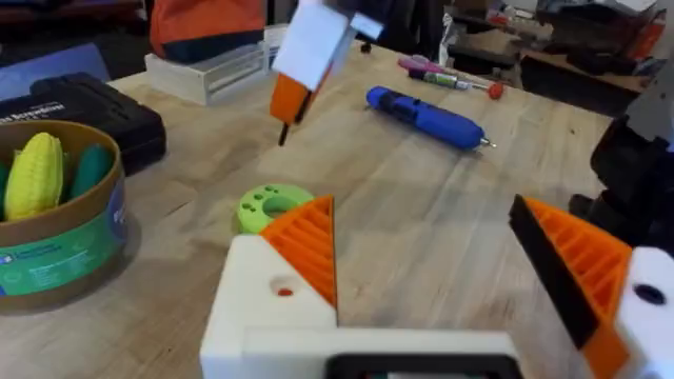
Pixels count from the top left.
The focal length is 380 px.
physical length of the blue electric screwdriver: 22.3 cm
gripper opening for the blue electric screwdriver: 4.0 cm
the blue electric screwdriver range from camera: 57.4 cm
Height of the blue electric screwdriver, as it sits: 4.2 cm
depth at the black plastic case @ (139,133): 42.6 cm
